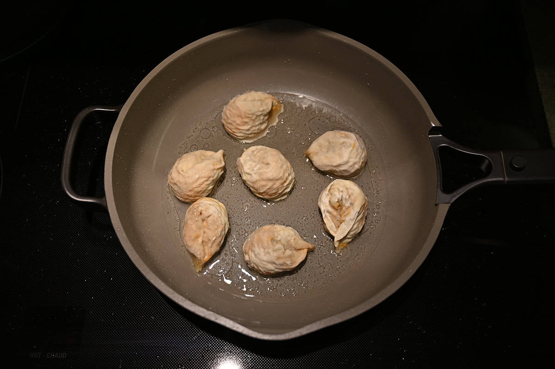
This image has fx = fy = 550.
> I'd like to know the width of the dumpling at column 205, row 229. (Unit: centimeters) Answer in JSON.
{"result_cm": 3.6}
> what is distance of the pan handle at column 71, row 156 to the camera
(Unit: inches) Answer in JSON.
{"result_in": 17.7}
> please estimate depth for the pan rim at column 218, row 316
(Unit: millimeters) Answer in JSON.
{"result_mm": 401}
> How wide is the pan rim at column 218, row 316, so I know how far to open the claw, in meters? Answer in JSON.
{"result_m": 0.256}
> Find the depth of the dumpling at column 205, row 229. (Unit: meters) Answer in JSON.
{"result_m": 0.457}
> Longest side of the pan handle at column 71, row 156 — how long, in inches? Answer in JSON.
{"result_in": 3.0}
